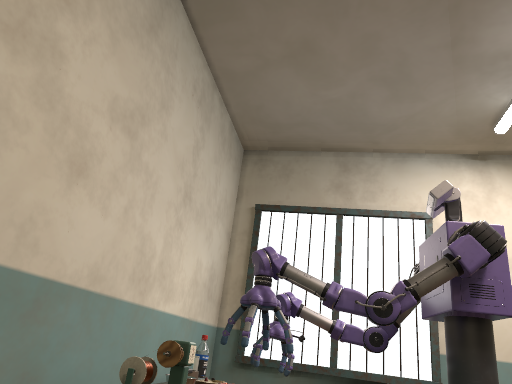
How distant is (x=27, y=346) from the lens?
3.602ft

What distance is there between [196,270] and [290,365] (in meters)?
1.011

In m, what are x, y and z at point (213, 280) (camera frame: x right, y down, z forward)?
(-0.303, 0.631, 2.742)

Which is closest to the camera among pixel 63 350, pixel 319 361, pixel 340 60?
pixel 63 350

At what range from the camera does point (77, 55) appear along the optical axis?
125.2 cm

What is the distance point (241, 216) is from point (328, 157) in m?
0.888

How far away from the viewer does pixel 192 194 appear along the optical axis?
2282 millimetres

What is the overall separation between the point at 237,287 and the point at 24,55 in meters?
2.263

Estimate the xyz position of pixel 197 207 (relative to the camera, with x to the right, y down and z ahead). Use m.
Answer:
(-0.361, 0.096, 2.371)

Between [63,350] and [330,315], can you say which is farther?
[330,315]

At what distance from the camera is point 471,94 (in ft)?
7.879

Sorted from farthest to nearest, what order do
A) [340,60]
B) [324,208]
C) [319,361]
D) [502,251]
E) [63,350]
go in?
1. [324,208]
2. [319,361]
3. [340,60]
4. [63,350]
5. [502,251]

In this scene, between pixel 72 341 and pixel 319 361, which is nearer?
pixel 72 341

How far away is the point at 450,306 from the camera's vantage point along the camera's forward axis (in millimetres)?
1234

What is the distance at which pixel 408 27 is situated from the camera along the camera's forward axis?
6.529 ft

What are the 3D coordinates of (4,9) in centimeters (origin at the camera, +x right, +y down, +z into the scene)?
(-64.0, -46.4, 97.8)

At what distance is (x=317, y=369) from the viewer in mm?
2596

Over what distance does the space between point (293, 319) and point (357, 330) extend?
1248mm

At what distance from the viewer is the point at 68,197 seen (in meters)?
1.238

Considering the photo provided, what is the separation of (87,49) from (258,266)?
932mm

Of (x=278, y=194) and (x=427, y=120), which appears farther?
(x=278, y=194)

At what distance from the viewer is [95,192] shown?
1374mm

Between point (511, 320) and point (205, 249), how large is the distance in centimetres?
207.8
